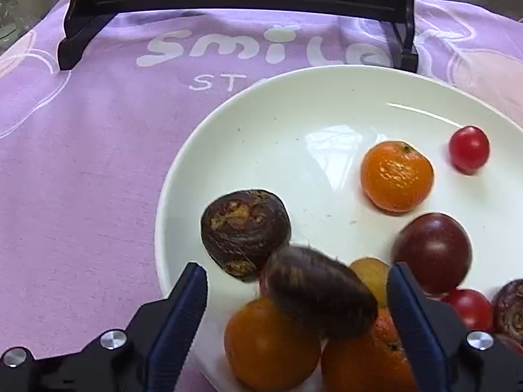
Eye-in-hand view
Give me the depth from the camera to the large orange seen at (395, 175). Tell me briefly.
About 7.3 inches from the camera.

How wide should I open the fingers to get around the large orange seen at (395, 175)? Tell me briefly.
It measures about 1.6 inches.

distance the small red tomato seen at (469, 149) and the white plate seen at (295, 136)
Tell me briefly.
approx 4.6 inches

